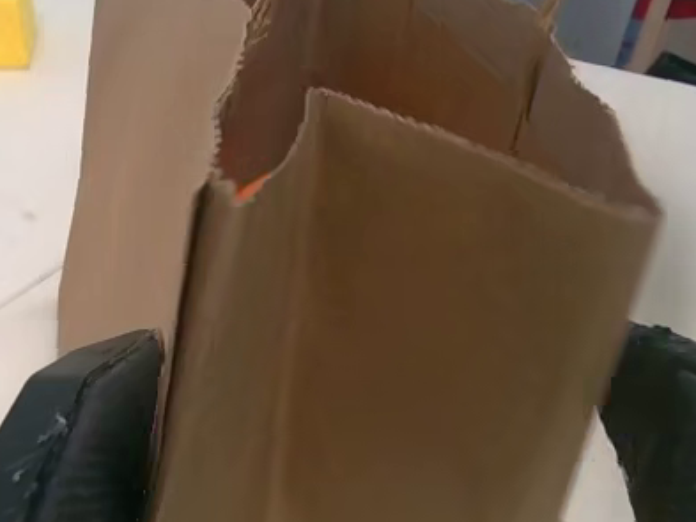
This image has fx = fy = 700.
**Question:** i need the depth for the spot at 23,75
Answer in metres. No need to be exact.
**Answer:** 0.46

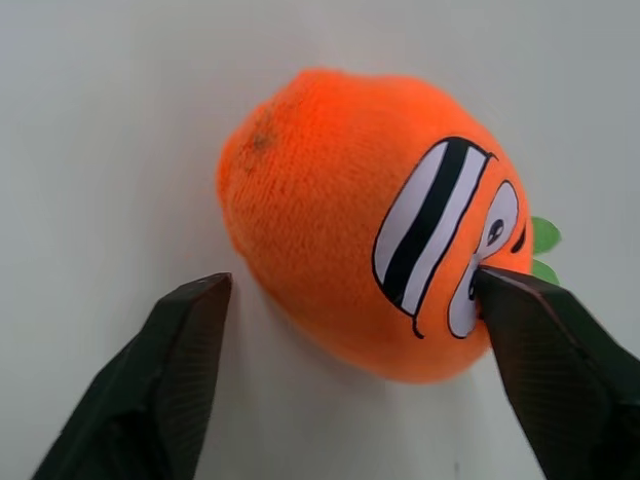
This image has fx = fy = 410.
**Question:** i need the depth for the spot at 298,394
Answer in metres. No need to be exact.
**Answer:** 0.11

